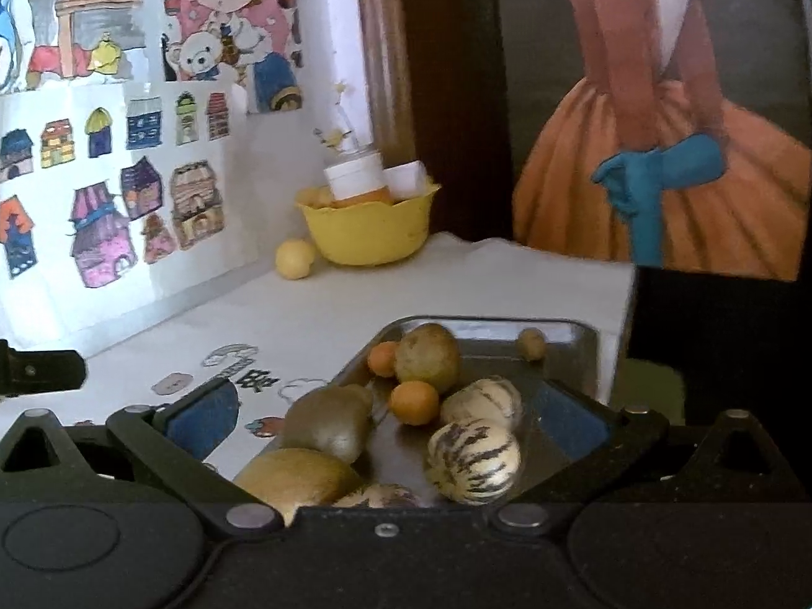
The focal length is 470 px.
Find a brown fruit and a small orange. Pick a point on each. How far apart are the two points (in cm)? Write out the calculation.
Brown fruit: pixel (330, 423), depth ≈ 27.1 cm
Small orange: pixel (414, 401), depth ≈ 31.5 cm
Offset in the image plane ≈ 5.3 cm
Depth offset = 31.5 − 27.1 = 4.4 cm
Distance = √(offset in the image plane² + depth offset²) = √(5.3² + 4.4²) = 6.9 cm
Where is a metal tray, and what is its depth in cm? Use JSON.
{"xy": [583, 339], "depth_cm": 37.6}
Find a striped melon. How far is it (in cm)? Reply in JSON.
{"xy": [474, 460], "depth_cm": 22.3}
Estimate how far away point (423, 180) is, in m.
0.68
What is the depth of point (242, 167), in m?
0.61
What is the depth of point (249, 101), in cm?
60.7
